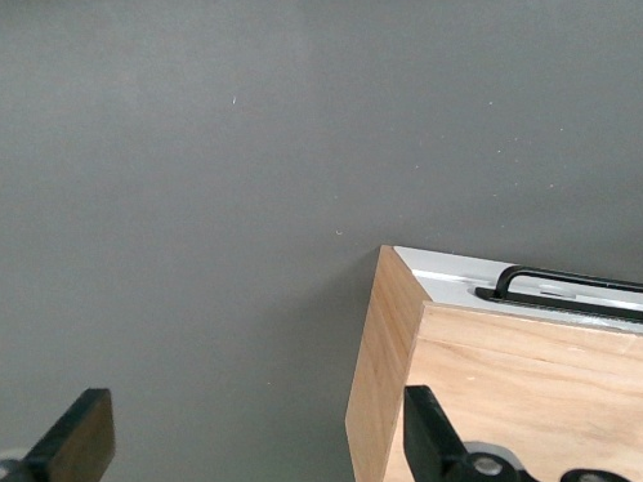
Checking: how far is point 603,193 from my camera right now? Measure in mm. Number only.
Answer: 641
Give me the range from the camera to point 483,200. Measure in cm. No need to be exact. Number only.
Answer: 63
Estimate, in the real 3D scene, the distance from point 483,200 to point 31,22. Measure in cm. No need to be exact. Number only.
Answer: 58
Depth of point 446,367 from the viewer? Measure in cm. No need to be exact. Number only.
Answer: 45
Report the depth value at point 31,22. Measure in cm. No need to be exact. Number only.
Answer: 55
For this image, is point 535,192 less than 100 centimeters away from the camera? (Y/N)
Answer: Y
